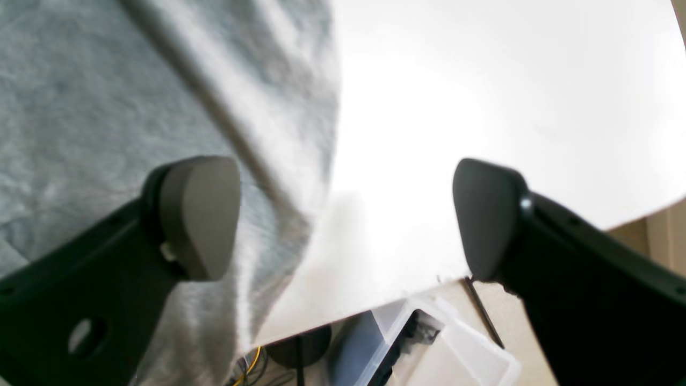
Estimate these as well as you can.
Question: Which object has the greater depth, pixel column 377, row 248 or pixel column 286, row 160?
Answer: pixel column 377, row 248

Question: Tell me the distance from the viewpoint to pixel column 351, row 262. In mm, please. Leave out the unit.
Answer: 183

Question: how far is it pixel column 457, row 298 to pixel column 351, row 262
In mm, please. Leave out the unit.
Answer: 869

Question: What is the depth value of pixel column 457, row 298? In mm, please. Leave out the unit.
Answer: 922

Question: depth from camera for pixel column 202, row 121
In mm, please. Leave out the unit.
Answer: 156

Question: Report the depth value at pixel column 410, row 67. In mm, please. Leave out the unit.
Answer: 178

